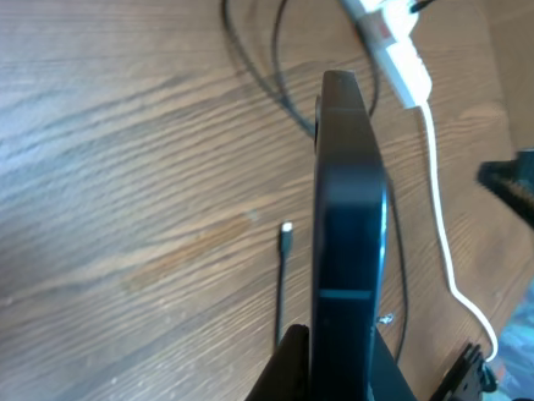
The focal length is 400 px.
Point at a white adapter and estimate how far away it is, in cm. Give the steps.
Pixel: (379, 12)
Edges: (370, 49), (415, 23)
Size in pixels = √((415 - 370)² + (49 - 23)²) = 52 px
True size ≈ 6.5 cm
Depth = focal length · true size / size in pixels = 400 · 6.5 / 52 = 50.0 cm
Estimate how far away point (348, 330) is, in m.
0.060
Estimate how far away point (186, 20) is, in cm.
34.4
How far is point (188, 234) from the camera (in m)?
0.330
